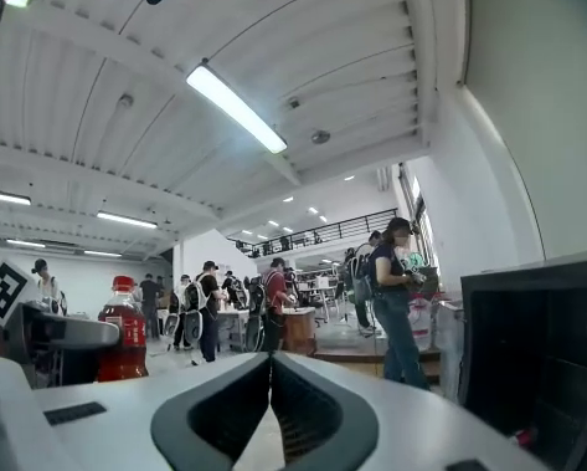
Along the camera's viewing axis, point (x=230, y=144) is 7.0 ft out.
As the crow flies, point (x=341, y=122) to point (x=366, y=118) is 0.9 ft.
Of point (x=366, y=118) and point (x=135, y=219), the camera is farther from point (x=135, y=219).
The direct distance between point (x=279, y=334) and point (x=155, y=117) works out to 9.2 ft.
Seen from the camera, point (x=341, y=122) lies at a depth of 6.7 ft.
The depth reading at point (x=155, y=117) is 4.9 ft.
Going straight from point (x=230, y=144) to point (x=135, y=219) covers 8.7 ft.
